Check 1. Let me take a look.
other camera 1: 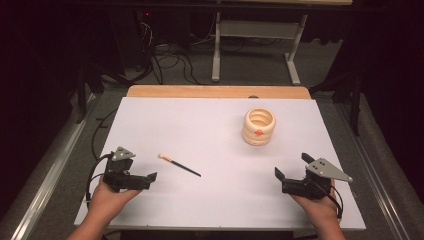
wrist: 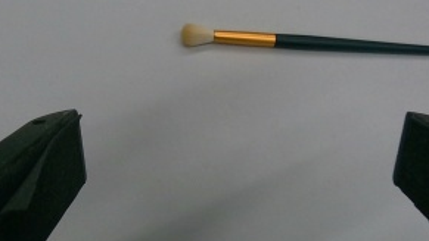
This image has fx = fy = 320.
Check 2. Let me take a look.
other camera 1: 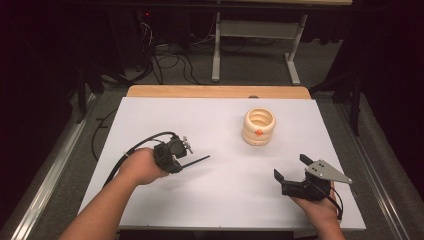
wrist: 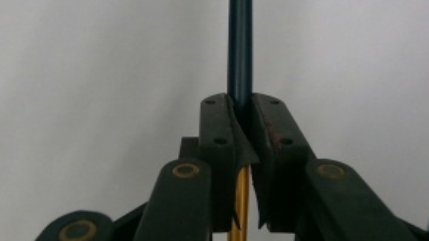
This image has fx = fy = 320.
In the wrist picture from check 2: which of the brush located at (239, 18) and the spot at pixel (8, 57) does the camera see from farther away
the spot at pixel (8, 57)
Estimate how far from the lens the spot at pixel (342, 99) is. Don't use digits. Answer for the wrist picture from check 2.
fifteen centimetres
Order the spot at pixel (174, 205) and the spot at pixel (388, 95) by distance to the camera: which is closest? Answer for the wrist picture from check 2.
the spot at pixel (174, 205)
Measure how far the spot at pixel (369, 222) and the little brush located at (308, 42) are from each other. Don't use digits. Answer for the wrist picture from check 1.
ten centimetres
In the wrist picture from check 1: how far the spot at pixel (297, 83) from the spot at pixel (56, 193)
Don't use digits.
fourteen centimetres
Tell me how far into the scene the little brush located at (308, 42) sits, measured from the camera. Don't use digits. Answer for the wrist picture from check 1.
nineteen centimetres
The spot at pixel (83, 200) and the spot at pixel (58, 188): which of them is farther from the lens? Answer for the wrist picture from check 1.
the spot at pixel (83, 200)
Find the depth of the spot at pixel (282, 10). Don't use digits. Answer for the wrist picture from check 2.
fifteen centimetres
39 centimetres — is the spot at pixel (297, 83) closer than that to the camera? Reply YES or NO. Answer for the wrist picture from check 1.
YES
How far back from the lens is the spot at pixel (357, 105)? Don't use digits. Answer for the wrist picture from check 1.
eighteen centimetres
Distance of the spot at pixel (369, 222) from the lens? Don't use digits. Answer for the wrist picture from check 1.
sixteen centimetres
